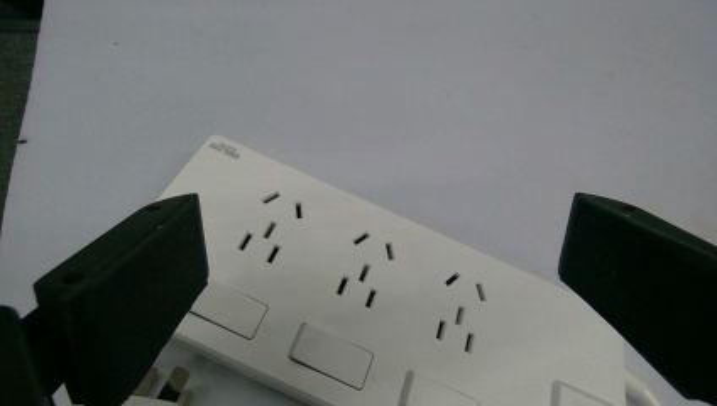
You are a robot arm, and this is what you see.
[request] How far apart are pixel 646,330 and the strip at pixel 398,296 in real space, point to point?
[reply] 9.2 cm
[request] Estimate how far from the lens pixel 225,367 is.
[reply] 15.0 cm
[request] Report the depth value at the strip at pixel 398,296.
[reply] 15.4 cm
